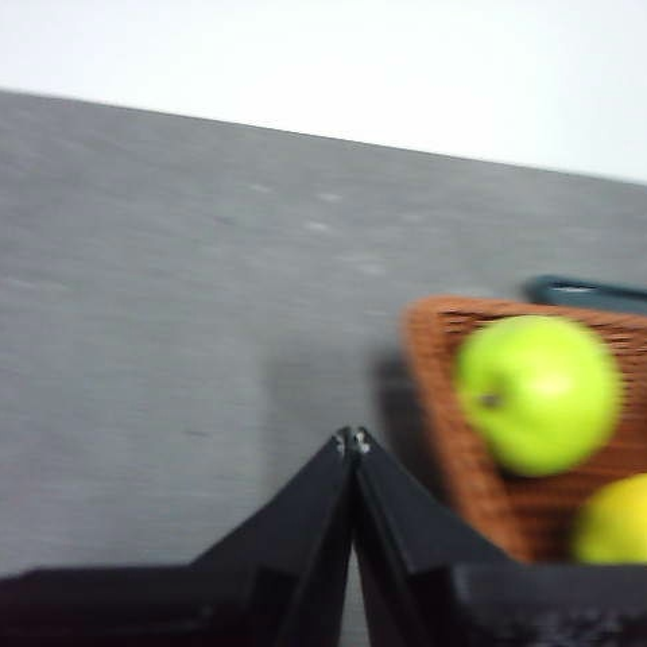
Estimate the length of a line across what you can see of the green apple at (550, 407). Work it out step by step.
True size ≈ 6.9 cm
Opposite edges: (502, 319), (580, 461)
Size in the image = sqrt((580 - 502)^2 + (461 - 319)^2) = 162 px
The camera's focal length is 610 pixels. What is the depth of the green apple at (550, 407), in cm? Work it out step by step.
Depth = focal length * true size / size in the image = 610 * 6.9 / 162 = 26.0 cm
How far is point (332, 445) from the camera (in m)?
0.120
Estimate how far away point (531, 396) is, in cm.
24.9
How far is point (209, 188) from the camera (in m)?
0.528
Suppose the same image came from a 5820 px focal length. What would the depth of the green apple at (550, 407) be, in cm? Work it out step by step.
Depth = focal length * true size / size in the image = 5820 * 6.9 / 162 = 247.9 cm
